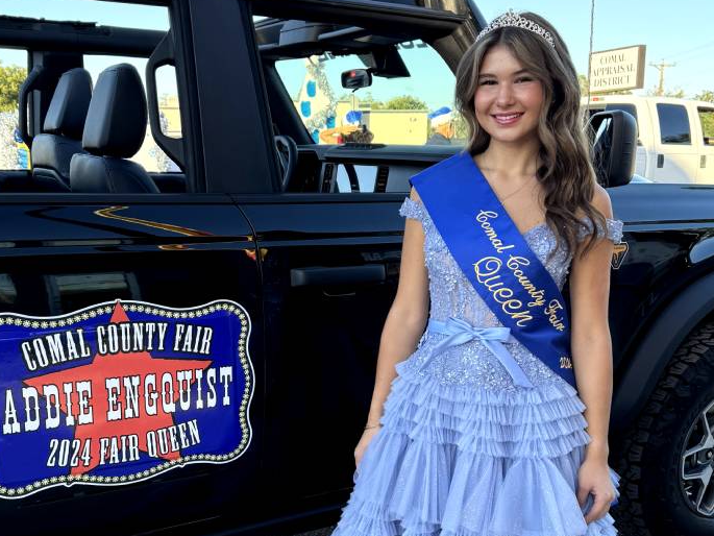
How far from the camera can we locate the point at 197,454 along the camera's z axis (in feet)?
5.43

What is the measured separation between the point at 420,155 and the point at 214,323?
41.4 inches

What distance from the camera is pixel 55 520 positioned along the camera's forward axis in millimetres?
1529

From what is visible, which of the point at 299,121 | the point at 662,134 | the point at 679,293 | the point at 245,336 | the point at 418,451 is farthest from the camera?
the point at 662,134

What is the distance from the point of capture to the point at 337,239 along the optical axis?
1.85 meters

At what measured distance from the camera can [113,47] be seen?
9.47ft

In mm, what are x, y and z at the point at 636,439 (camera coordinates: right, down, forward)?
(883, 542, 2309)

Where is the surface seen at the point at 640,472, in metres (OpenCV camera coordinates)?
(0.90, 0.65, 2.31)

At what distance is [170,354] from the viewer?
1.58m

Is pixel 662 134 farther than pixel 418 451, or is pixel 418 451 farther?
pixel 662 134

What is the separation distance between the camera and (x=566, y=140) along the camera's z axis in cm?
141

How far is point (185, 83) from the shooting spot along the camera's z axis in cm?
182

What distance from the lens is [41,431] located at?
1.46m

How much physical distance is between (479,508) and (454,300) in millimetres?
403

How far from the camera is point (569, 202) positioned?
1.40m

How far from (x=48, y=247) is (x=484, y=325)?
0.91 m

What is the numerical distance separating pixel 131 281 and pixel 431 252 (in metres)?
0.64

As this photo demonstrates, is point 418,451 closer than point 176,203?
Yes

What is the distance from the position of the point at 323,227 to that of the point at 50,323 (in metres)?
0.70

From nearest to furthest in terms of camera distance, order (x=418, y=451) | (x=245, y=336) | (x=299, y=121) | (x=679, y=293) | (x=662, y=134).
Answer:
(x=418, y=451), (x=245, y=336), (x=679, y=293), (x=299, y=121), (x=662, y=134)

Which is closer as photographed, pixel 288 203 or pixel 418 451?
pixel 418 451

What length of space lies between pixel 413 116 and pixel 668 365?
116 cm

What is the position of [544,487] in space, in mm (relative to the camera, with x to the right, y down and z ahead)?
(352, 412, 1368)
